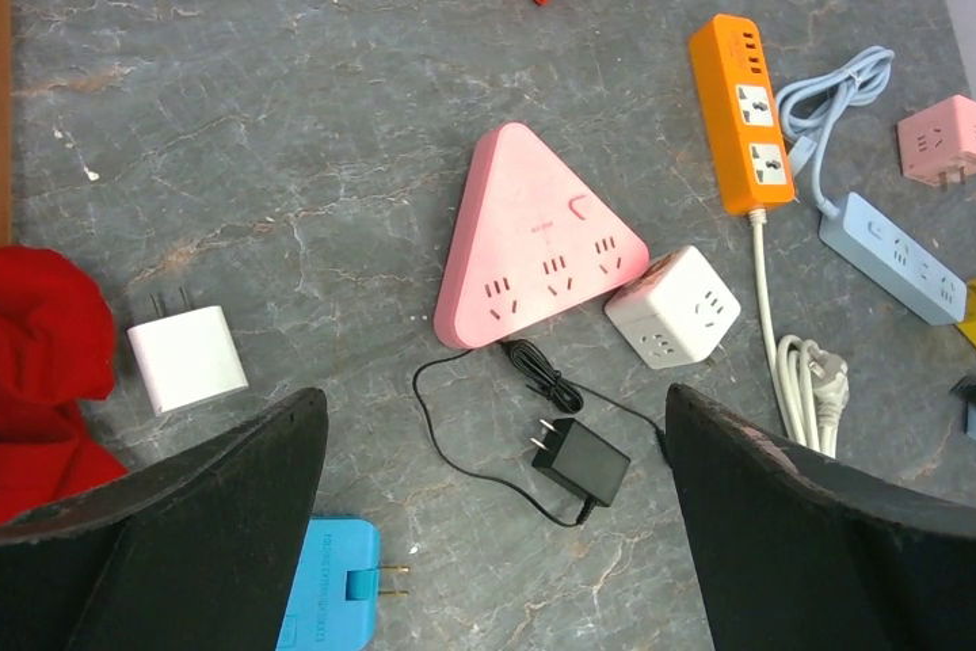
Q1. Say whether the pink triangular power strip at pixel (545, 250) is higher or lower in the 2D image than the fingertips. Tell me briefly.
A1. The pink triangular power strip at pixel (545, 250) is higher in the 2D image.

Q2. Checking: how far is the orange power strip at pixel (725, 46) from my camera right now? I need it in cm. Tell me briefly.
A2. Somewhere near 46.3 centimeters.

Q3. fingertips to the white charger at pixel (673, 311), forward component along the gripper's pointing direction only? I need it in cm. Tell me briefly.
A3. About 15.5 centimeters along the axis.

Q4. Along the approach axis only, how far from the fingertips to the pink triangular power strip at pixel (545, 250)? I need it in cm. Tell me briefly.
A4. 17.8 centimeters from the fingertips.

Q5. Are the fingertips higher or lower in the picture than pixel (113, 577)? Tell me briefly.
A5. The fingertips are higher in the picture.

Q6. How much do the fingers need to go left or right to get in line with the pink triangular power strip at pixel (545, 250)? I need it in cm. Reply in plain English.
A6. Roughly 3.0 centimeters to the right for the pink triangular power strip at pixel (545, 250).

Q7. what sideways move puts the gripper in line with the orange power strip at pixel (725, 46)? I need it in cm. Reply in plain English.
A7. Roughly 18.3 centimeters to the right for the orange power strip at pixel (725, 46).

